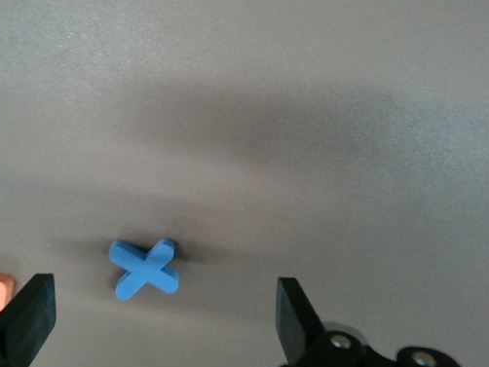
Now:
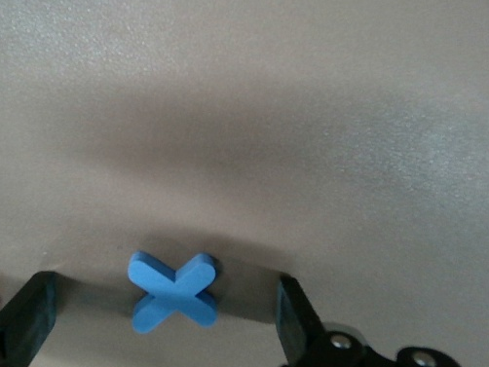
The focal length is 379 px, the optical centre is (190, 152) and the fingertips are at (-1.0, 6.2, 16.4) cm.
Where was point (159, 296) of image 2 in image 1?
[134, 271]
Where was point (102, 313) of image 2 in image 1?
[94, 288]
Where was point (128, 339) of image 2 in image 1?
[115, 306]
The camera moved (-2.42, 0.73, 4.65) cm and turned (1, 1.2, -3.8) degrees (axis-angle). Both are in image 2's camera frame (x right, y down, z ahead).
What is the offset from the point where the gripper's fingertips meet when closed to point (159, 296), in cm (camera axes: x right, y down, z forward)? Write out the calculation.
Same point in image 1: (134, 271)
Lens distortion: small
Without the rotation = (134, 271) rotated by (-1, -1.2, 3.8) degrees = (117, 274)
Parallax in x = 117 - 159 = -42 px
Pixels from centre = 117 - 190 = -73 px
Depth = (focal length * move right - pixels from centre * move ahead) / parallax = (379 * (-2.42) - (-73) * 4.65) / (-42) = (-917.18 - (-339.45)) / (-42) = -577.73 / (-42) = 13.8 cm
Right of the camera = (x - centre x) * depth / focal length = (159 - 190) * 13.8 / 379 = -1.1 cm
Down from the camera = (y - centre y) * depth / focal length = (296 - 152) * 13.8 / 379 = 5.2 cm
From the fingertips = (right, down, depth) - fingertips = (-1.1, 5.2, 13.8) - (-1.0, 6.2, 16.4) = (-0.1, -1.0, -2.6) cm
Between the fingers? maybe
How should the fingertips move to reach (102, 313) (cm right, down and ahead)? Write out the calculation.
Same point in image 1: (94, 288)
Lens distortion: small
Without the rotation = (94, 288) rotated by (-1, -1.2, 3.8) degrees = (76, 289)
Parallax in x = 76 - 102 = -26 px
Pixels from centre = 76 - 190 = -114 px
Depth = (focal length * move right - pixels from centre * move ahead) / parallax = (379 * (-2.42) - (-114) * 4.65) / (-26) = (-917.18 - (-530.1)) / (-26) = -387.08 / (-26) = 14.9 cm
Right of the camera = (x - centre x) * depth / focal length = (102 - 190) * 14.9 / 379 = -3.5 cm
Down from the camera = (y - centre y) * depth / focal length = (313 - 152) * 14.9 / 379 = 6.3 cm
From the fingertips = (right, down, depth) - fingertips = (-3.5, 6.3, 14.9) - (-1.0, 6.2, 16.4) = (-2.5, 0.1, -1.5) cm
Between the fingers? maybe
